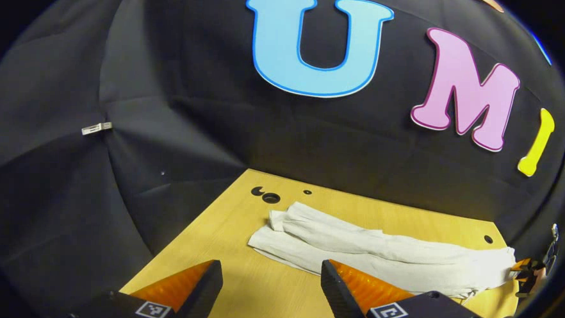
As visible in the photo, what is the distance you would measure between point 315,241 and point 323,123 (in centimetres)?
33.6

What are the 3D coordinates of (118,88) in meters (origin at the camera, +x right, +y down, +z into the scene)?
(-0.521, -0.270, 0.467)

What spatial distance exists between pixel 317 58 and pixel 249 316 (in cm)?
60.2

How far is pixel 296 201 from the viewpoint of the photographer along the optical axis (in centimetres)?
61.6

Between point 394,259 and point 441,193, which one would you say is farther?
point 441,193

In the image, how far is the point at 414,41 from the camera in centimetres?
31.9

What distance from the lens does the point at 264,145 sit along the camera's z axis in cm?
64.1

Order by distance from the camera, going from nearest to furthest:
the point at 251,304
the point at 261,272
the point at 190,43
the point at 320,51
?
1. the point at 251,304
2. the point at 261,272
3. the point at 320,51
4. the point at 190,43

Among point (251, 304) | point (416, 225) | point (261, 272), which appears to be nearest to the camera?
point (251, 304)

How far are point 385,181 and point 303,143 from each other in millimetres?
291

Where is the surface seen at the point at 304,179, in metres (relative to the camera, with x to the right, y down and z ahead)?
(0.076, 0.078, 0.692)

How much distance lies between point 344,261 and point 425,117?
431 millimetres

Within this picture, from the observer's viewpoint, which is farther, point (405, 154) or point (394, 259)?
point (405, 154)

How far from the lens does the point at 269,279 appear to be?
33.3 cm

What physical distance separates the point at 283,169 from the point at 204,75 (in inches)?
16.74

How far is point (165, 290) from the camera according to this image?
0.269 feet

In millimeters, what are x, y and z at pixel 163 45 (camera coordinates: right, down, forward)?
(-370, -418, 475)

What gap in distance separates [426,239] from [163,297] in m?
0.669

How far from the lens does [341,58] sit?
0.398m

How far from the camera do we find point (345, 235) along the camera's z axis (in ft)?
1.556

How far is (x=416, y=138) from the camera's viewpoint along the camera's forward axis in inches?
17.77

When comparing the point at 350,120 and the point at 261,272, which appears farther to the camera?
the point at 350,120

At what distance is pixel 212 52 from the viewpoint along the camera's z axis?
1.536ft
